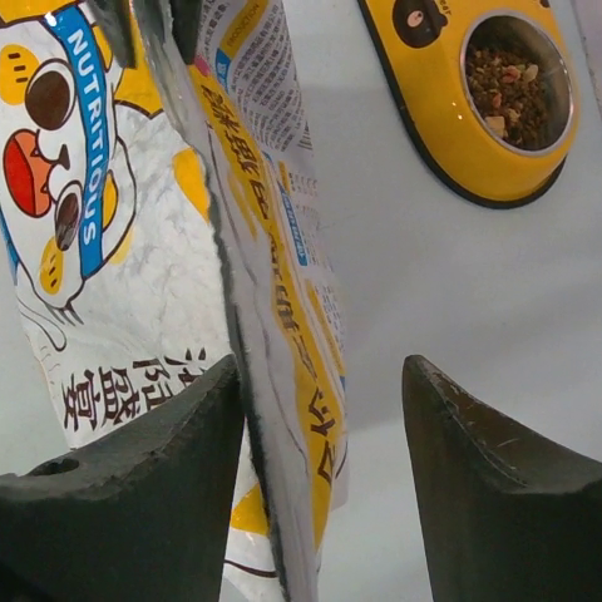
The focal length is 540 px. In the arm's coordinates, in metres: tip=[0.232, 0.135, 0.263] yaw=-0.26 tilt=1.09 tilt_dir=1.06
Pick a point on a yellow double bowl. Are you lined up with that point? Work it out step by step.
Yellow double bowl: at (498, 174)
Spot straight below the gripper: (296, 368)
Gap right in the picture ≈ 0.284 m
Gap up in the picture ≈ 0.182 m
Picture right, in the arm's axes = (cos(yaw), sin(yaw)) = (cos(-0.26), sin(-0.26)) = (0.966, -0.257)
Picture up, in the arm's axes = (-sin(yaw), cos(yaw)) = (0.257, 0.966)
Move = gap right × picture right + gap up × picture up = 0.284 × (0.966, -0.257) + 0.182 × (0.257, 0.966) = (0.321, 0.103) m
Goal = tip + move = (0.232, 0.135) + (0.321, 0.103) = (0.553, 0.238) m
Distance to move = √(0.321² + 0.103²) = 0.337 m
Lined up (within 0.02 m)? 0.337 ≥ 0.02, so no
